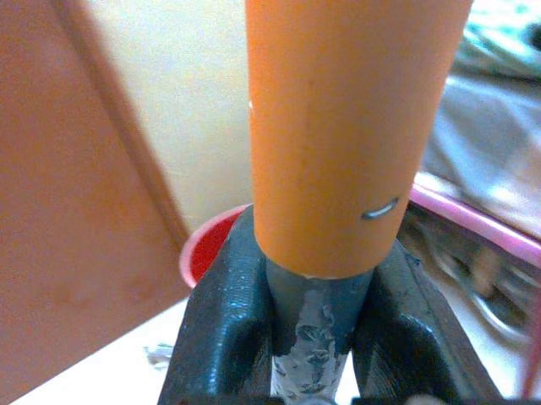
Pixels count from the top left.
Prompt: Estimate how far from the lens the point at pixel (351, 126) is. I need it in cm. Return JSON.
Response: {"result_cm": 4.9}

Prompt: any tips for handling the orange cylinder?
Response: Keep a firm, centered grip on it and move slowly so the smooth surface doesn't slip or twist.

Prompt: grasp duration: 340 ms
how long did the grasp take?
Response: 340 ms

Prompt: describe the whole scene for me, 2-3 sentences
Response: An orange cylinder with a worn grey end fills the middle of the view, with dark, shiny gripper fingers on either side of it. Behind it are a brown panel on the left, a pale wall and something round and red with a light rim. The right side is a blurry jumble with a pink edge and some greyish material, above a light floor.

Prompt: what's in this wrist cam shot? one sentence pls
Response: A close-up of an orange cylindrical object with a grey lower end between dark gripper fingers, with a blurry cluttered room behind it.

